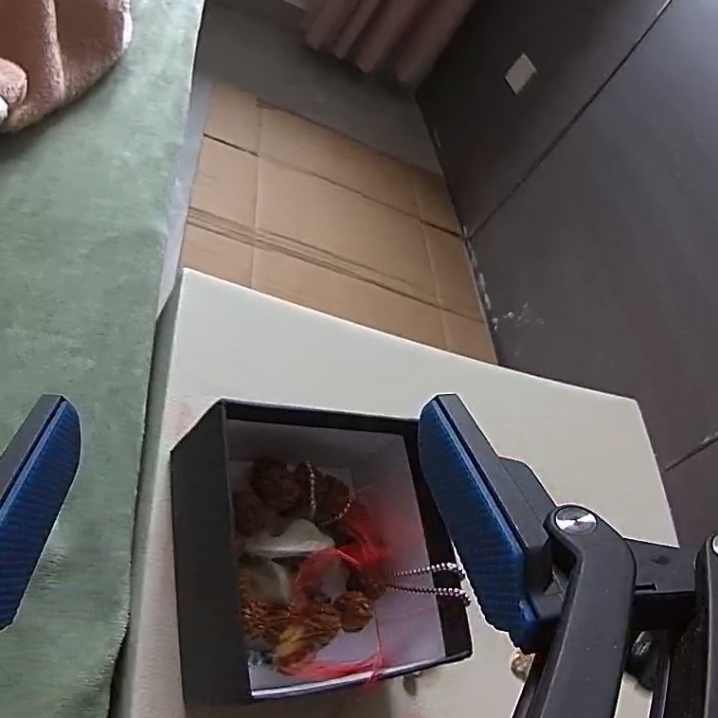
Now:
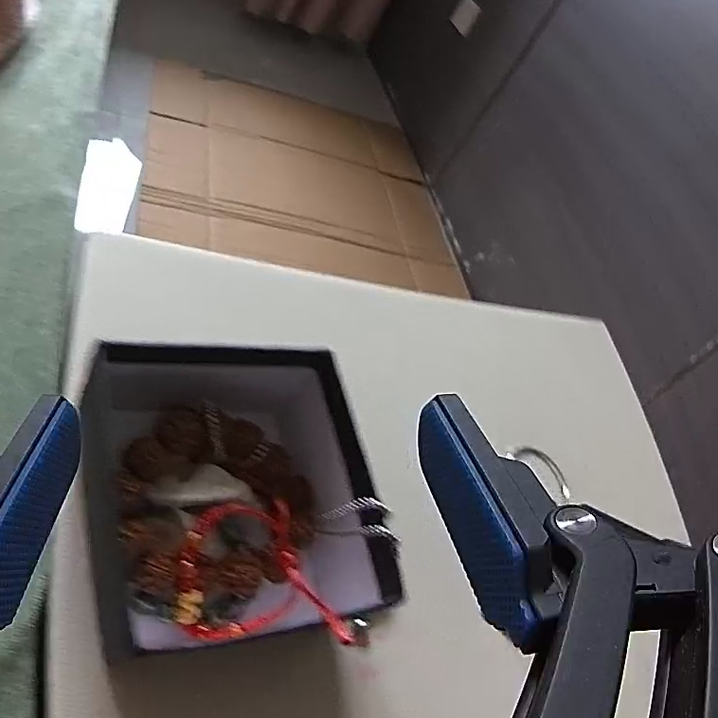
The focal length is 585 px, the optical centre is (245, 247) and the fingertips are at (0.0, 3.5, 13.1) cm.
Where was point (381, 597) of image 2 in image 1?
[446, 652]
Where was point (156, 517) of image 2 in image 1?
[248, 567]
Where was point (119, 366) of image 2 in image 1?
[236, 423]
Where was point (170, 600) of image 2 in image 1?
[267, 649]
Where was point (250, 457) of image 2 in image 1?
[337, 514]
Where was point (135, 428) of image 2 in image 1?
[233, 480]
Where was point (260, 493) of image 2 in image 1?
[341, 548]
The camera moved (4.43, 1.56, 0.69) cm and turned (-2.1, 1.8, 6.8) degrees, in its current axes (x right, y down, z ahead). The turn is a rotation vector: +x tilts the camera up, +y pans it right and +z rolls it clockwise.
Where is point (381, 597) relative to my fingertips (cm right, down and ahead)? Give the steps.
In image 1: (446, 652)
Lens distortion: too large to triangulate
Depth by eye ≈ 18.7 cm
Right of the camera ≈ 5.1 cm
Down from the camera ≈ 13.2 cm
From the fingertips = (right, down, depth) − fingertips = (5.1, 13.2, 18.7) − (0.0, 3.5, 13.1) = (5.1, 9.7, 5.6) cm
Would closing now pinch that exact spot? no
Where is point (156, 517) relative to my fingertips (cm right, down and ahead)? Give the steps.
In image 1: (248, 567)
Lens distortion: too large to triangulate
Depth by eye ≈ 20.3 cm
Right of the camera ≈ -3.4 cm
Down from the camera ≈ 10.2 cm
From the fingertips = (right, down, depth) − fingertips = (-3.4, 10.2, 20.3) − (0.0, 3.5, 13.1) = (-3.4, 6.7, 7.2) cm
Would closing now pinch that exact spot? no
